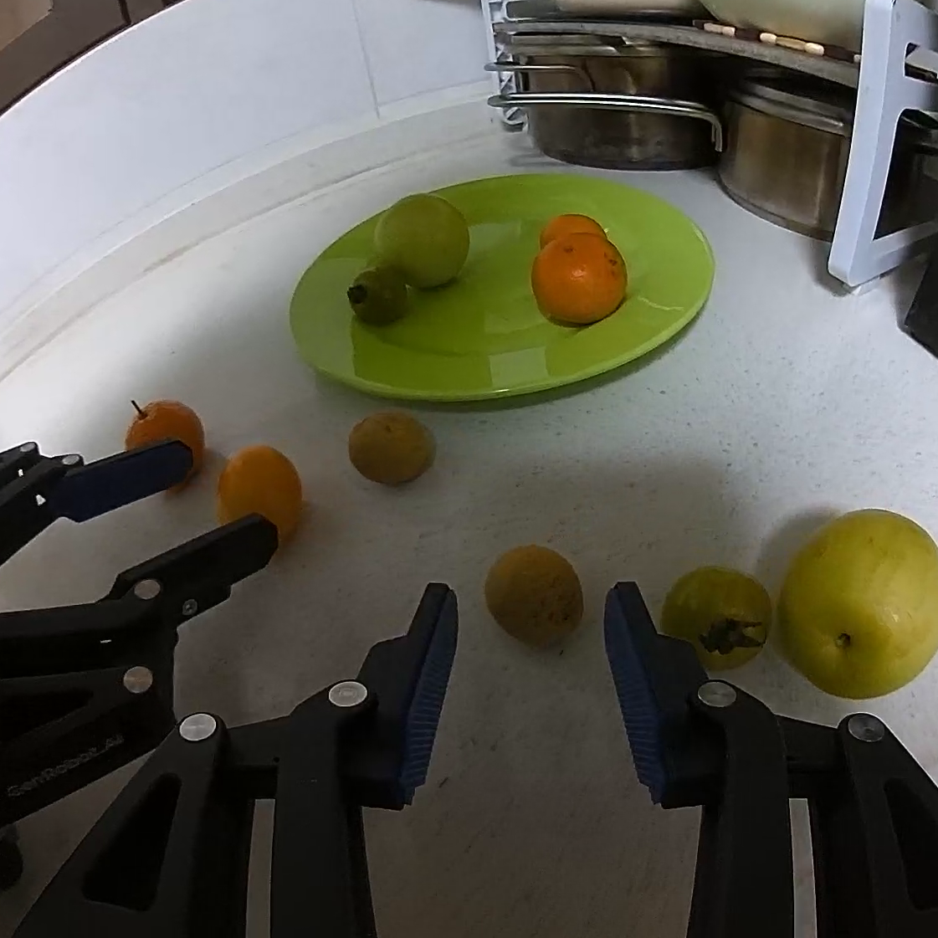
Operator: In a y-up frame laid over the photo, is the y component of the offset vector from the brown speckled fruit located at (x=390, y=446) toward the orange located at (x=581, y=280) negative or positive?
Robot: positive
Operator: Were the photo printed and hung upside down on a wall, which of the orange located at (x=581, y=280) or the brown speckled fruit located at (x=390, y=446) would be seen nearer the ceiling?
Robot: the brown speckled fruit
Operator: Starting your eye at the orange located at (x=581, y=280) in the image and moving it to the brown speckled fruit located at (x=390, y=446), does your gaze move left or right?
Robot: left
